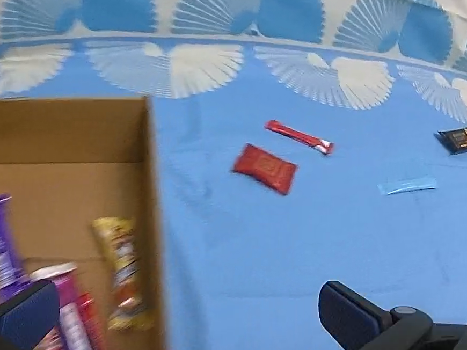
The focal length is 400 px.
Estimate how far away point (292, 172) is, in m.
0.522
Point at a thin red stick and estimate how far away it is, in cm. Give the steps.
Position in the image: (300, 136)
Edges: (266, 122), (333, 151)
Size in the image = sqrt((333 - 266)^2 + (151 - 122)^2) = 73 px
Actual size ≈ 10.6 cm
Depth = focal length * actual size / size in the image = 400 * 10.6 / 73 = 58.1 cm
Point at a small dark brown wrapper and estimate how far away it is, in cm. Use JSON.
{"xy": [461, 140], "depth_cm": 58.4}
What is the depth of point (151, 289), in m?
0.355
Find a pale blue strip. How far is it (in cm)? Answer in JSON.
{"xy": [406, 184], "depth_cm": 52.9}
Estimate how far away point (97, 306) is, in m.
0.365
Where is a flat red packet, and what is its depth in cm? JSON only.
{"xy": [264, 168], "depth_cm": 51.7}
